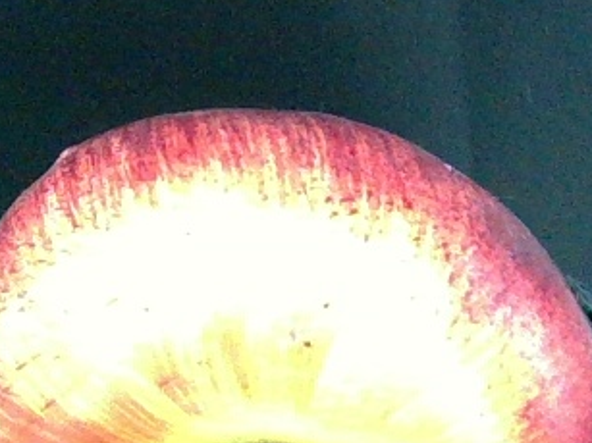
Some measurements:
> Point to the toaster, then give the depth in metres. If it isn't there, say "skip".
skip
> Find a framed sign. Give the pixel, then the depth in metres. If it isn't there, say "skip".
skip
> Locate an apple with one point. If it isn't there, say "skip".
(272, 418)
